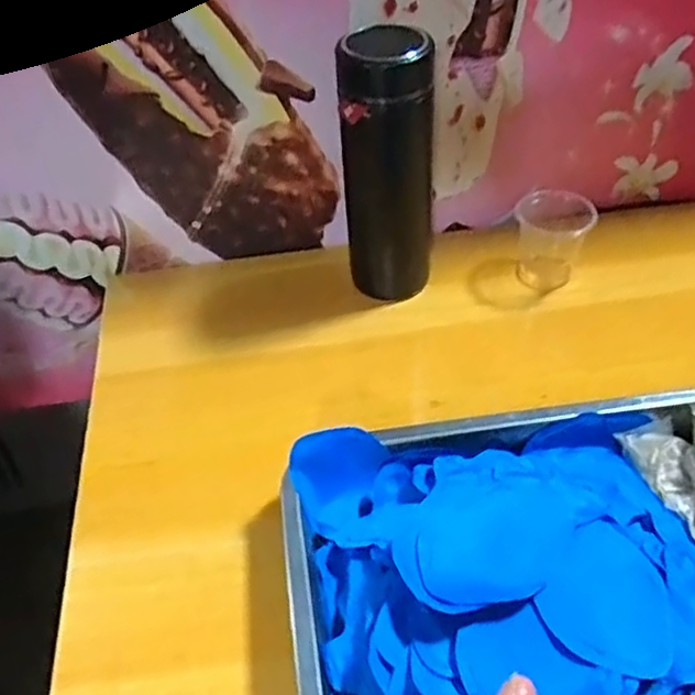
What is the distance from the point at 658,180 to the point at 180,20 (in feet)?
1.623

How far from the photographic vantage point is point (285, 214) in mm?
713

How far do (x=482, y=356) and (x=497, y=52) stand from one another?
0.273 m

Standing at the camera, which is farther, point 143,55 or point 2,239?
point 2,239

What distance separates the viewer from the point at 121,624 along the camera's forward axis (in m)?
0.442

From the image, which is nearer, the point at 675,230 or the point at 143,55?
the point at 143,55

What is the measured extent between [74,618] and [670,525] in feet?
1.196

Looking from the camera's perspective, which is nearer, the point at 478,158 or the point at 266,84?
the point at 266,84

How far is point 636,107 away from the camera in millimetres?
712

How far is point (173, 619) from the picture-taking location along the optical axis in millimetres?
444

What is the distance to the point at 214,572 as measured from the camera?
464 millimetres

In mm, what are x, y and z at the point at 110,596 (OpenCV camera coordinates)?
(-147, 154, 453)

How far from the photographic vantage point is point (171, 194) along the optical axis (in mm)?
679

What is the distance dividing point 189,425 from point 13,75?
32.4 cm

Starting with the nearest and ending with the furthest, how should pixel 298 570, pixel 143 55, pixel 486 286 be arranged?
pixel 298 570 < pixel 143 55 < pixel 486 286

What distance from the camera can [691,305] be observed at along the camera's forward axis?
602 millimetres

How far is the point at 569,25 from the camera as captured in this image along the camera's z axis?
2.130 ft

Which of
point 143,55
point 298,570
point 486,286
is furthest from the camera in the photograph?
point 486,286

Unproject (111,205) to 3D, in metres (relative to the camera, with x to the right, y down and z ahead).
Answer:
(-0.220, -0.133, 0.683)

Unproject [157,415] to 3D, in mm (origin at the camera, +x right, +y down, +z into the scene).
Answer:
(-152, 54, 589)

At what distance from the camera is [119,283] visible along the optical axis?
0.718m

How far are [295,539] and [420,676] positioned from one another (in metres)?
0.114

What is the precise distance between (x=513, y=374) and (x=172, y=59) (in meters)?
0.383
